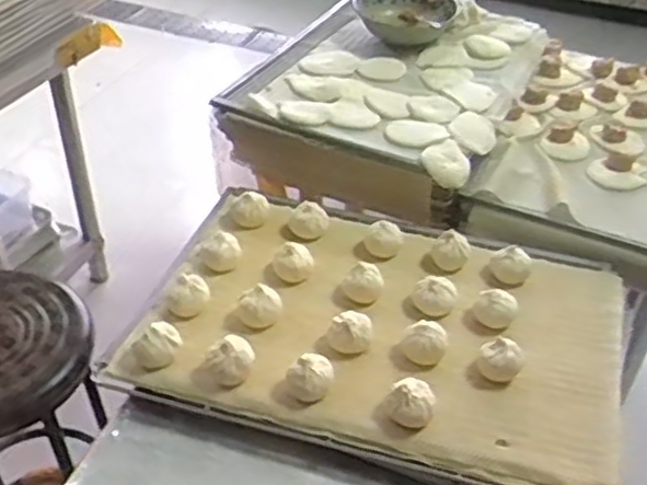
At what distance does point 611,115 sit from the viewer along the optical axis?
57.19 inches

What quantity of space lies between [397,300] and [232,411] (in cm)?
28.8

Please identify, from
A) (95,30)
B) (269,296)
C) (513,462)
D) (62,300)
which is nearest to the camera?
(513,462)

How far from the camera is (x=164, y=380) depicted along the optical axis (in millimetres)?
929

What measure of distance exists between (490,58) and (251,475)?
0.956 m

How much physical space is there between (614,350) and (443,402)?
0.252 metres

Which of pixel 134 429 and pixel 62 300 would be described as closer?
pixel 134 429

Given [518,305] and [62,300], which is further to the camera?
[62,300]

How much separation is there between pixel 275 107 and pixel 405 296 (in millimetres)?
408

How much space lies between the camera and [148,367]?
3.013ft

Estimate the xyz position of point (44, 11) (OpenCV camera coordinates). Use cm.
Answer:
(-59.0, -48.9, 167.9)

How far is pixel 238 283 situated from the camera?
1058 mm

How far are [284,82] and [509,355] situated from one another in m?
0.654

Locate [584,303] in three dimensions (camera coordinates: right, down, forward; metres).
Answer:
(0.370, 0.087, 1.077)

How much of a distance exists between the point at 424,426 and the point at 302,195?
2.071ft

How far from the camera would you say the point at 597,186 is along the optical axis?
4.040 feet

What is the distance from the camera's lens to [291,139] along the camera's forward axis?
123.9 cm

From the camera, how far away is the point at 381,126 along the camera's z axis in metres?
1.246

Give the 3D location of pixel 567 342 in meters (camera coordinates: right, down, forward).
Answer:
(0.323, 0.132, 1.005)

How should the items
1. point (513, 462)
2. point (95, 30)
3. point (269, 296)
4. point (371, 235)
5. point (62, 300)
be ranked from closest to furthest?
point (513, 462)
point (269, 296)
point (371, 235)
point (62, 300)
point (95, 30)

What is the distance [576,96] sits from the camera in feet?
4.832

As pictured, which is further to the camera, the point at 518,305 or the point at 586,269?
the point at 586,269

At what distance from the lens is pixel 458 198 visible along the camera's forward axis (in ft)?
3.924
